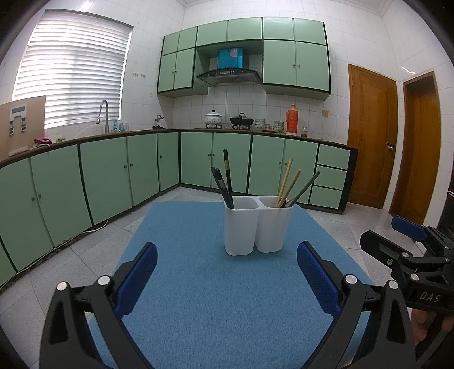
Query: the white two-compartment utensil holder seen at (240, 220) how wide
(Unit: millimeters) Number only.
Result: 68
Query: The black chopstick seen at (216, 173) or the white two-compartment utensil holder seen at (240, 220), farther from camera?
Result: white two-compartment utensil holder
